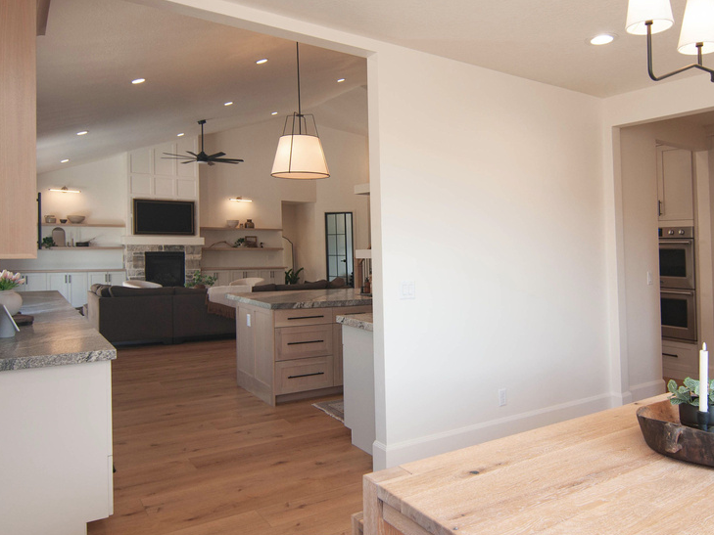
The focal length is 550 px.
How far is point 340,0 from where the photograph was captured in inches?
97.2

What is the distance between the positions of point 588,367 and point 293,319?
7.49 feet

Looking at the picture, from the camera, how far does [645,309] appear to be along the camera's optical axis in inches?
169

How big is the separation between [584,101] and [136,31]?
324cm

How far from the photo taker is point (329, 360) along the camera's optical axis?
4672 millimetres

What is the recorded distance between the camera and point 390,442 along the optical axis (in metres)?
3.00

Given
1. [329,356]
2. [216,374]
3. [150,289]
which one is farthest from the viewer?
[150,289]

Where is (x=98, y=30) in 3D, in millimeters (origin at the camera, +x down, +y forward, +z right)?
(-1551, 3603, -1687)

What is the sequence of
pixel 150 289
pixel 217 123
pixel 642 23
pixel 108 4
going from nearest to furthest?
pixel 642 23
pixel 108 4
pixel 150 289
pixel 217 123

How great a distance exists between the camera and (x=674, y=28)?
9.03 feet

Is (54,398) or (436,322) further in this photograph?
(436,322)

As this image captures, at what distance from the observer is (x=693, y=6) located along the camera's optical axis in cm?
141

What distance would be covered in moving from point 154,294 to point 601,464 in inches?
268

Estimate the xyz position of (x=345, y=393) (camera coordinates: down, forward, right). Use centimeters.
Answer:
(83, 363, -7)

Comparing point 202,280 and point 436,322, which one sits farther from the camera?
point 202,280

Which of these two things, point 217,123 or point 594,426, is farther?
point 217,123

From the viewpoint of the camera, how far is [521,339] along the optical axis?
11.8ft

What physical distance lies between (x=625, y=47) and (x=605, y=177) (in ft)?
4.11

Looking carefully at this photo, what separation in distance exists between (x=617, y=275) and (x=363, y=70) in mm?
4404

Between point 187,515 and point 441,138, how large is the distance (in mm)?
2385

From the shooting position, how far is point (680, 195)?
4.95 metres

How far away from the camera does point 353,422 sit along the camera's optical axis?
3.55 metres

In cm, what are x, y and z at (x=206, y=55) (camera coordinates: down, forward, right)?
(-183, 471, -130)
